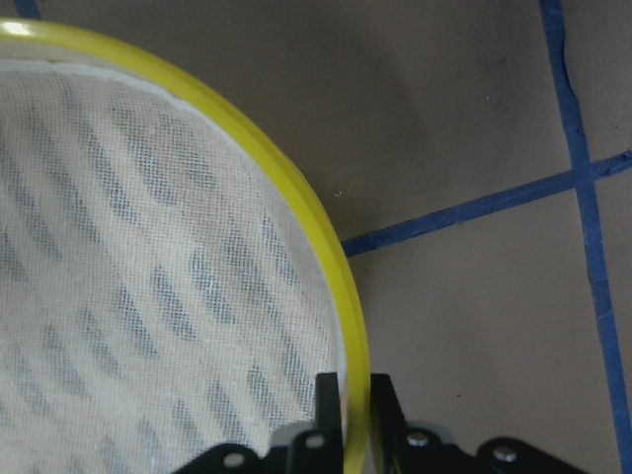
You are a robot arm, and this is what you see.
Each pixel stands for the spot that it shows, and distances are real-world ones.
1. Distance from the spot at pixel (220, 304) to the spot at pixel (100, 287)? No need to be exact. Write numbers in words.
Five centimetres.
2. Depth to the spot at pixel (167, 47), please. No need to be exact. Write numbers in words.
Twenty-two centimetres.
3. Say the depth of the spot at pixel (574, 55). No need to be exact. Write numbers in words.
Twenty-three centimetres.
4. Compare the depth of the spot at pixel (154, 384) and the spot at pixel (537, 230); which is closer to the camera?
The spot at pixel (154, 384).
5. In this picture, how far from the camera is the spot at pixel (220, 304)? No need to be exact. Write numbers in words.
Nineteen centimetres.
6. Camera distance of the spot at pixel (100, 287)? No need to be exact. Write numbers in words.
Twenty centimetres.
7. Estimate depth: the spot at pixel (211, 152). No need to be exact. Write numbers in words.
Eighteen centimetres.
